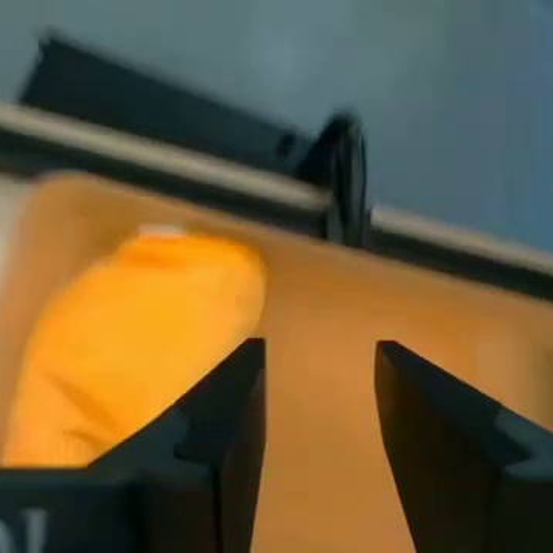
What's the left-right separation from the fingertips to the rolled orange towel at (125,360)?
1) right by 0.085 m 2) left by 0.085 m
=> 2
Along the gripper's pointing direction, would the rolled orange towel at (125,360) lie beyond a 0.077 m advance?
1) No 2) Yes
=> 2
